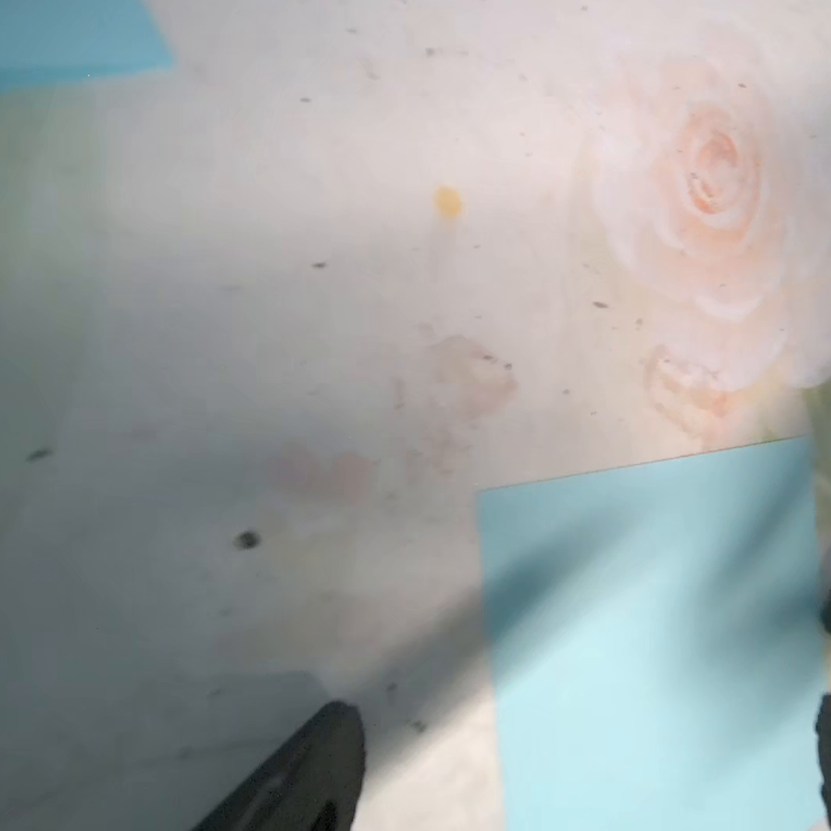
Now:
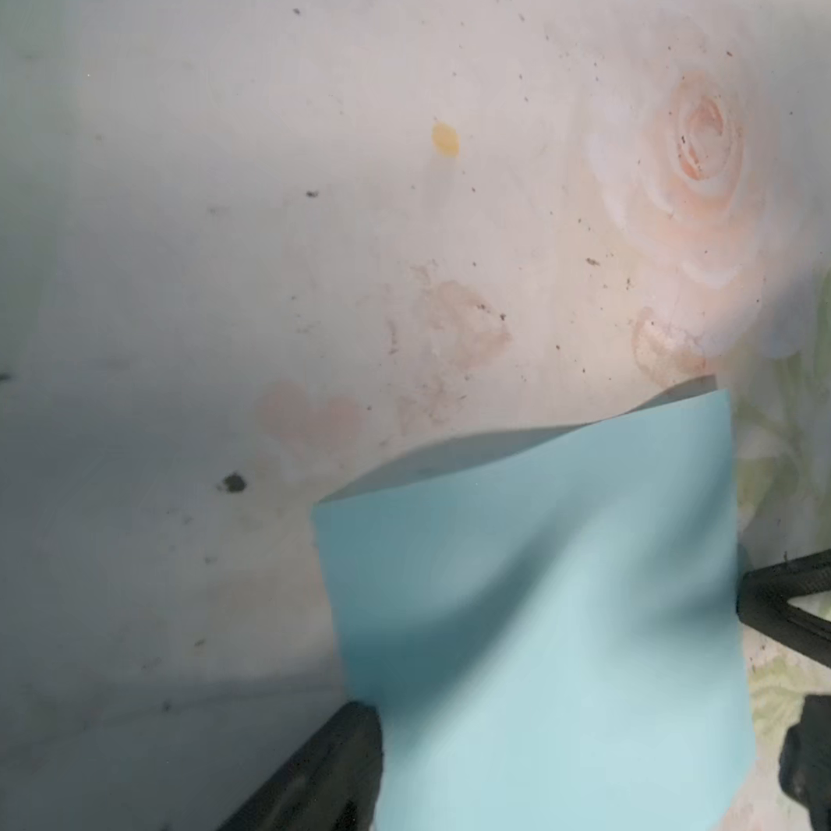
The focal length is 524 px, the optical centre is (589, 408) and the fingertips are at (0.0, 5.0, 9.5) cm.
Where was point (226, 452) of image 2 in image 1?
[240, 510]
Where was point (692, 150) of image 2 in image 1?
[705, 185]
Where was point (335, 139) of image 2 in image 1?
[338, 211]
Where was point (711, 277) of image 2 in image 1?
[730, 309]
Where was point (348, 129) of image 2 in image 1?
[351, 200]
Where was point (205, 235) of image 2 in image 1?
[221, 312]
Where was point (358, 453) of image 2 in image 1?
[367, 505]
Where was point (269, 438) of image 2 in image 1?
[281, 495]
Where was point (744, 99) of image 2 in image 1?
[760, 128]
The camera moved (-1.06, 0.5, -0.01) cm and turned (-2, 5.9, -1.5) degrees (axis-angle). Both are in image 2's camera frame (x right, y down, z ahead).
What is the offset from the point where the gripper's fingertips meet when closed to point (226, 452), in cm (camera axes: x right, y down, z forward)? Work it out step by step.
Match in image 1: (240, 510)
Lens distortion: small
Without the rotation = (240, 510) rotated by (2, -5.9, 1.5) degrees = (156, 488)
Parallax in x = 156 − 226 = -70 px
Pixels from centre = 156 − 589 = -433 px
Depth = (focal length × move right − pixels from centre × move ahead) / parallax = (524 × (-1.06) − (-433) × (-0.01)) / (-70) = (-555.44 − 4.33) / (-70) = -559.77 / (-70) = 8.0 cm
Right of the camera = (x − centre x) × depth / focal length = (226 − 589) × 8.0 / 524 = -5.5 cm
Down from the camera = (y − centre y) × depth / focal length = (452 − 408) × 8.0 / 524 = 0.7 cm
Offset = (right, down, depth) − fingertips = (-5.5, 0.7, 8.0) − (0.0, 5.0, 9.5) = (-5.5, -4.3, -1.5) cm
Between the fingers? no
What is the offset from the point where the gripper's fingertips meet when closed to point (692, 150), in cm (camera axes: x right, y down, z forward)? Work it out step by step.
Match in image 1: (705, 185)
Lens distortion: small
Without the rotation = (705, 185) rotated by (2, -5.9, 1.5) degrees = (657, 170)
Parallax in x = 657 − 692 = -35 px
Pixels from centre = 657 − 589 = 68 px
Depth = (focal length × move right − pixels from centre × move ahead) / parallax = (524 × (-1.06) − 68 × (-0.01)) / (-35) = (-555.44 − (-0.68)) / (-35) = -554.76 / (-35) = 15.9 cm
Right of the camera ≈ 3.1 cm
Down from the camera ≈ -7.3 cm
Offset = (right, down, depth) − fingertips = (3.1, -7.3, 15.9) − (0.0, 5.0, 9.5) = (3.1, -12.3, 6.4) cm
Between the fingers? no
